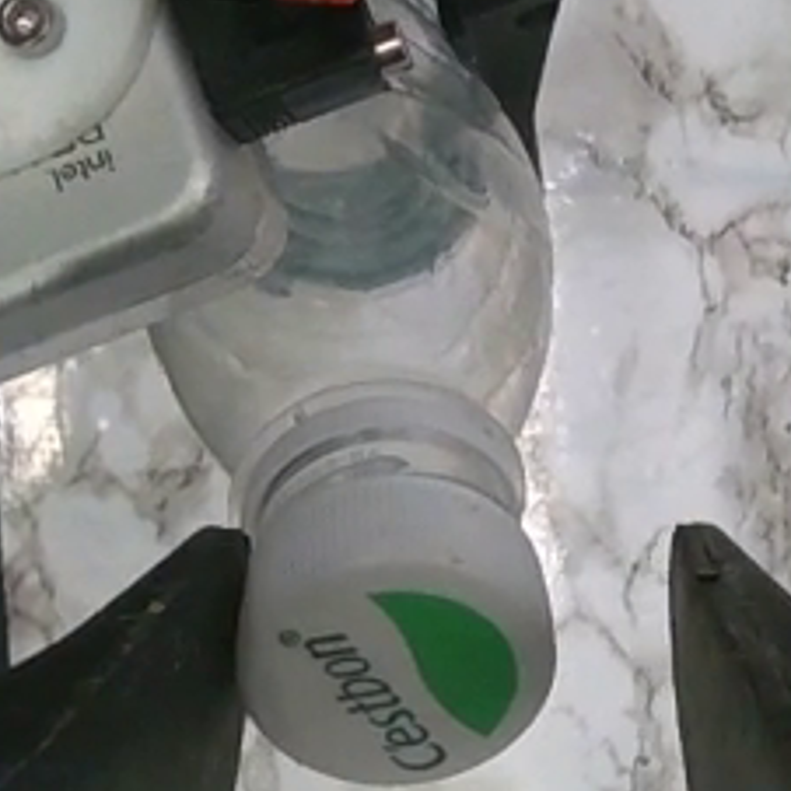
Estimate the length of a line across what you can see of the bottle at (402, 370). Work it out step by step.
Real size ≈ 4.7 cm
Edge pixels: (170, 373), (541, 369)
Size in the image = √((541 − 170)² + (373 − 369)²) = 371 px
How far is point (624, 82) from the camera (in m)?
0.382
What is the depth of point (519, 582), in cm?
13.7
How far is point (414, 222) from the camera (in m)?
0.167
